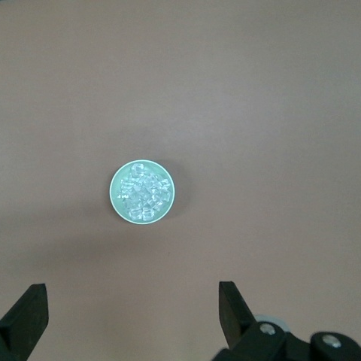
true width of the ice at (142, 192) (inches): 4
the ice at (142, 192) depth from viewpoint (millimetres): 619
